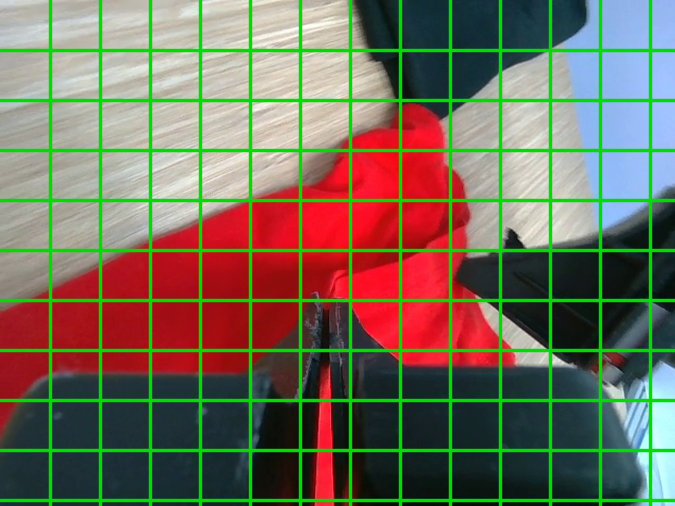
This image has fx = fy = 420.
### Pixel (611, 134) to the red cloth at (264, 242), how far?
Around 42.2 centimetres, point to point.

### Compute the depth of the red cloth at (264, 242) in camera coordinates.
That's 17.5 centimetres.

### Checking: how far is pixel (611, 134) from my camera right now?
Approximately 42.8 centimetres.

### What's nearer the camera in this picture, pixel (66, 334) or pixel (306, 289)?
Pixel (66, 334) is closest.

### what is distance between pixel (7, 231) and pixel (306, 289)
Roughly 10.8 centimetres.

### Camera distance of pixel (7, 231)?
Estimated at 12.9 centimetres.

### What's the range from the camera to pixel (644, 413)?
Maybe 57.6 centimetres.

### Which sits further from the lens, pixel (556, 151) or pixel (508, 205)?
Pixel (556, 151) is more distant.

